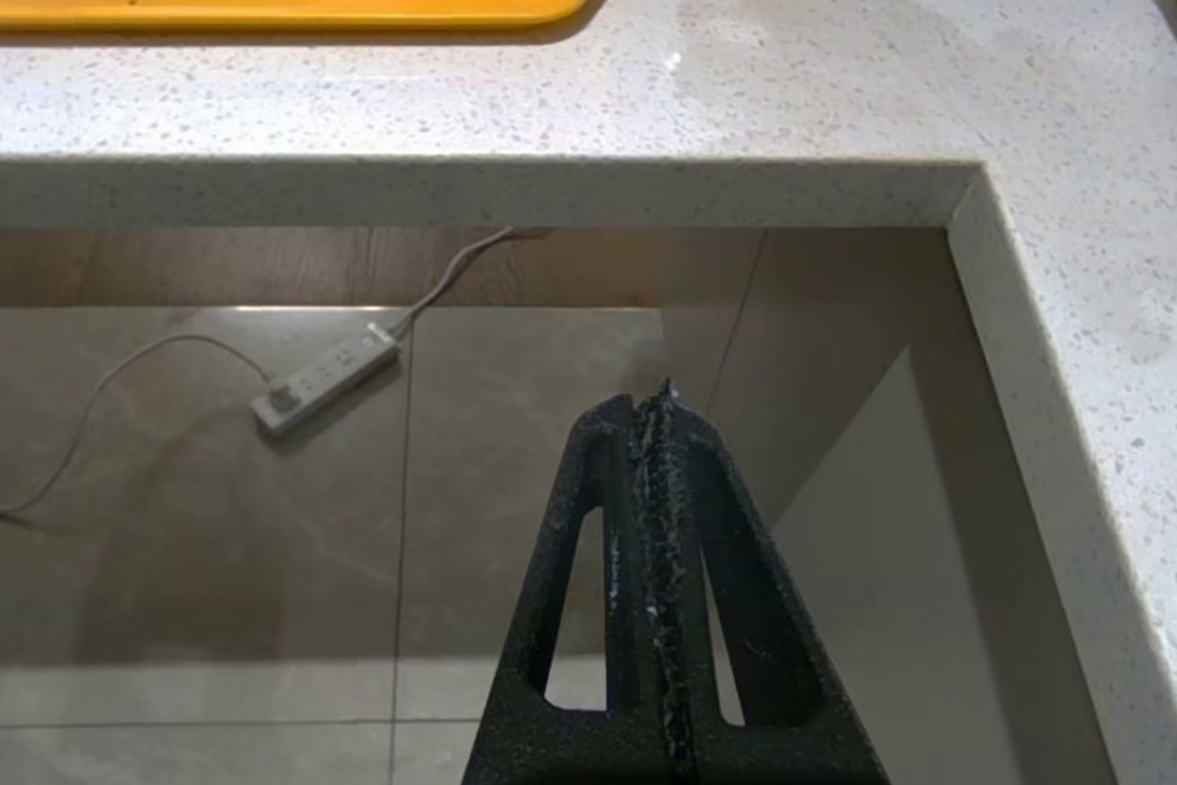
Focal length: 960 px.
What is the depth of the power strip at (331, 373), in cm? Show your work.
True size ≈ 21.0 cm
Edge pixels: (260, 421), (388, 335)
Size in the image = √((388 - 260)² + (421 - 335)²) = 154 px
Distance = focal length × true size / size in the image = 960 × 21.0 / 154 = 130.9 cm
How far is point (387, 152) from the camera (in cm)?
35.6
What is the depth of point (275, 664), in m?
1.117
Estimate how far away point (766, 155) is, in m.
0.363
